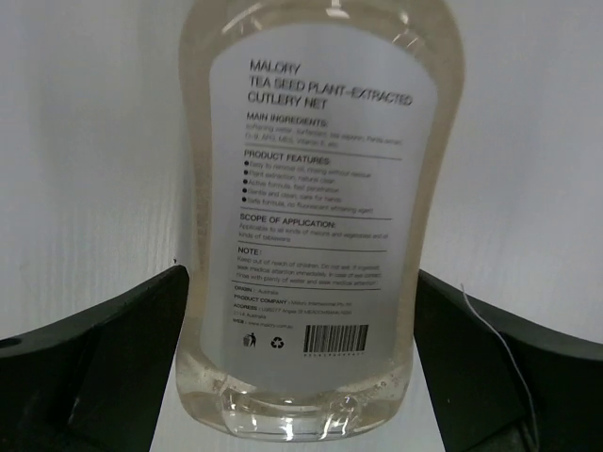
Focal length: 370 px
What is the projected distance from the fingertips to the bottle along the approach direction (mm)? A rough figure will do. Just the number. 13
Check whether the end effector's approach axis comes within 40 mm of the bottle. no
